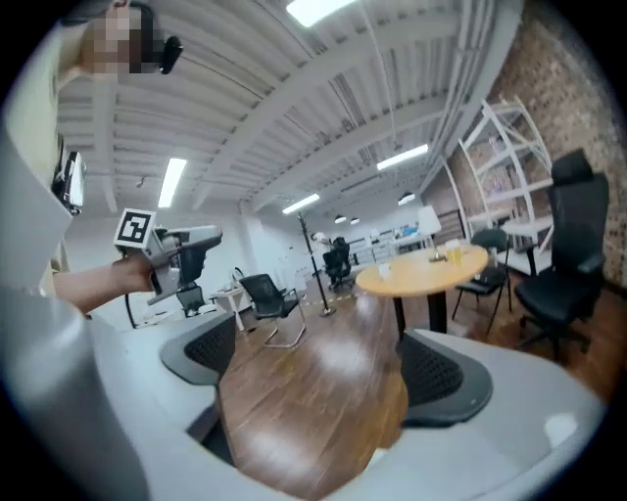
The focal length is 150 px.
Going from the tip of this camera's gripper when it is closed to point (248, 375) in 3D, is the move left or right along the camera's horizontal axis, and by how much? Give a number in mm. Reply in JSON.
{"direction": "left", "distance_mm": 678}

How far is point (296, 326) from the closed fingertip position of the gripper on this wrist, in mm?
2320

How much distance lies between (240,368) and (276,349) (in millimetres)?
478

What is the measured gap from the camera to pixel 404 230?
3186mm

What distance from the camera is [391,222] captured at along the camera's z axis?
462.3 cm

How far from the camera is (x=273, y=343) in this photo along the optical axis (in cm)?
170.5

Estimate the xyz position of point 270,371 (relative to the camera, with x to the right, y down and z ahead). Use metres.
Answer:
(-0.444, 1.248, 1.182)

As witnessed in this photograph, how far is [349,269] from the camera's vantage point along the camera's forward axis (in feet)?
10.391

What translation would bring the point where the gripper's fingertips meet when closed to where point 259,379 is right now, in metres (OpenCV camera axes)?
(-0.533, 1.224, 0.978)

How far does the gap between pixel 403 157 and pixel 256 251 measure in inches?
163.14

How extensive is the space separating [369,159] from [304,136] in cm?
218.7

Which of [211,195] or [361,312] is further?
[211,195]

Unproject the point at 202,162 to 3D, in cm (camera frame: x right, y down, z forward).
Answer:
(-186.8, -138.6, 189.5)

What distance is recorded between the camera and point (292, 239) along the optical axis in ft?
17.639

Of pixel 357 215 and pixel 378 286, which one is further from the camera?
pixel 357 215

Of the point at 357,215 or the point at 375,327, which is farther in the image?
the point at 357,215

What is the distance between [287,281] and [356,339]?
2974 mm

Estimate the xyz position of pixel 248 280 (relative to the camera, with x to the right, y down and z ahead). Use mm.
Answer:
(-775, 392, 1601)

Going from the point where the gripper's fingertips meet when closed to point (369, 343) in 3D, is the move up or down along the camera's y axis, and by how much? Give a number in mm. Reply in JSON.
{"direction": "down", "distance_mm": 915}

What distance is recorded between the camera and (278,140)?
6.959 feet

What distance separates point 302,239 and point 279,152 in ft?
12.048

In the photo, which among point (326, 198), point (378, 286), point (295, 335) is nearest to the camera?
point (378, 286)

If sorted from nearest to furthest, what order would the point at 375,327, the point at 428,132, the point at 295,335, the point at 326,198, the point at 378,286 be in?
the point at 378,286 → the point at 375,327 → the point at 295,335 → the point at 428,132 → the point at 326,198

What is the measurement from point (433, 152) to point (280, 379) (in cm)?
544.0

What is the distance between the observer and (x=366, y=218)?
5.065 m

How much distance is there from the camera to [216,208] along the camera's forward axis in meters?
3.253

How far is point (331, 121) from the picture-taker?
198.8 centimetres
